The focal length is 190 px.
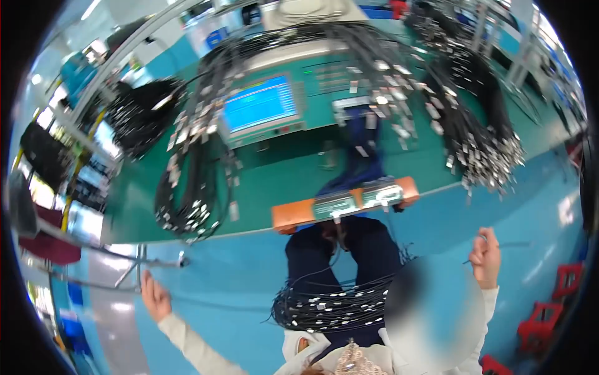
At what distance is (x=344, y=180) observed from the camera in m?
0.435

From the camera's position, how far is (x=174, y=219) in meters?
0.473

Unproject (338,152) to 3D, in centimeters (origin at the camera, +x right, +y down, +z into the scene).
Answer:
(8.9, -8.3, 47.1)

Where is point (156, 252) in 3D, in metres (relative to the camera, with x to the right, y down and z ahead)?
(-1.027, 0.470, 0.999)

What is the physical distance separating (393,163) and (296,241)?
13.88 inches

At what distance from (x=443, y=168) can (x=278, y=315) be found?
2.039ft

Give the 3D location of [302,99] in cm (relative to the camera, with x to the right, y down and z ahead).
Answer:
(0.0, -17.2, 35.7)

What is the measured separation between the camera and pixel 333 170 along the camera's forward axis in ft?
1.498

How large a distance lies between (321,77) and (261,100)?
0.128 m

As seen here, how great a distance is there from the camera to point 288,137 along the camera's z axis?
0.520 m

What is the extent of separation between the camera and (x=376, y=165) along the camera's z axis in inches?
16.65

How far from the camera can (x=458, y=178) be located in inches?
15.14

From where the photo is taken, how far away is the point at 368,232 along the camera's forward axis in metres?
0.567

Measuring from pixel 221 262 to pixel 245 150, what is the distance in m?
1.234

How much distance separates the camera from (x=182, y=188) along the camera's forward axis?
1.715 feet

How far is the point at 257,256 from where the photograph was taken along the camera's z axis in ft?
5.353
